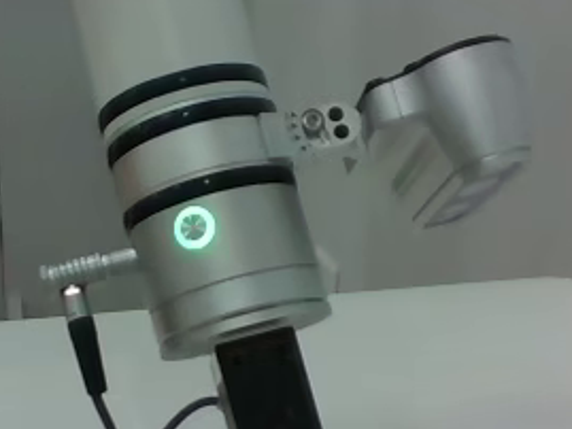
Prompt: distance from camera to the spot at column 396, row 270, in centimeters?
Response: 137cm

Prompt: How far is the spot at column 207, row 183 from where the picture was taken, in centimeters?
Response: 37cm

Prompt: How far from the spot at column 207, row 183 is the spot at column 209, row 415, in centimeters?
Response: 33cm

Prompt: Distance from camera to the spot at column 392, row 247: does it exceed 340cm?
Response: No

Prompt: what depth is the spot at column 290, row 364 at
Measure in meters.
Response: 0.37m

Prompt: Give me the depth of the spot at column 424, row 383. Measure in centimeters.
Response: 74cm

